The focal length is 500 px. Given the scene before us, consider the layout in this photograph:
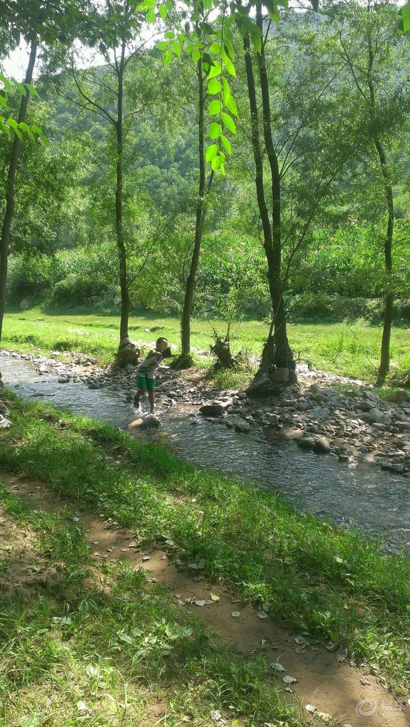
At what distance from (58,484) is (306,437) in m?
5.03

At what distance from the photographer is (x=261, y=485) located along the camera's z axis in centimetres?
722

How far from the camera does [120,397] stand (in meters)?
12.2

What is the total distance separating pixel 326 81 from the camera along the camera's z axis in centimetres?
1123

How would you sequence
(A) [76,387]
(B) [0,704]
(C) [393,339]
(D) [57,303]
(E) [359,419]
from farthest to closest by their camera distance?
(D) [57,303] → (C) [393,339] → (A) [76,387] → (E) [359,419] → (B) [0,704]

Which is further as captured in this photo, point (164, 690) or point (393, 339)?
point (393, 339)

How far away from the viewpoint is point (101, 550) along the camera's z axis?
15.1 ft

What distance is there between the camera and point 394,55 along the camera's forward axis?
11648mm

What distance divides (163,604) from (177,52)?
12.0ft

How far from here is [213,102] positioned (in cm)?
233

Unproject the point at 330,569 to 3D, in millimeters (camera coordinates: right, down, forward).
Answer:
(1141, 1872, 4547)

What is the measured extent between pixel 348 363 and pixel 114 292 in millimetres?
16479

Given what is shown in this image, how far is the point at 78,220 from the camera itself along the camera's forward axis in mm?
12742

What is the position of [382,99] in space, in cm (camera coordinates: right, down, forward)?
(387, -577, 1094)

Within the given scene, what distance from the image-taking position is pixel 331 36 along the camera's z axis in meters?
11.5

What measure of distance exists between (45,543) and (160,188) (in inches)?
630

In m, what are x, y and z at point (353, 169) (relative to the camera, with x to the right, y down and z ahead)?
(3.29, -4.28, 11.06)

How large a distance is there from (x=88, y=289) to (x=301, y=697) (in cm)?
2924

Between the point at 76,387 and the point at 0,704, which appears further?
the point at 76,387

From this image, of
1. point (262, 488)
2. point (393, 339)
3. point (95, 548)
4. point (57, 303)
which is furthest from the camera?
point (57, 303)

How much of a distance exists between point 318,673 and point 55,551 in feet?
7.56

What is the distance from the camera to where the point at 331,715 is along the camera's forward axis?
116 inches
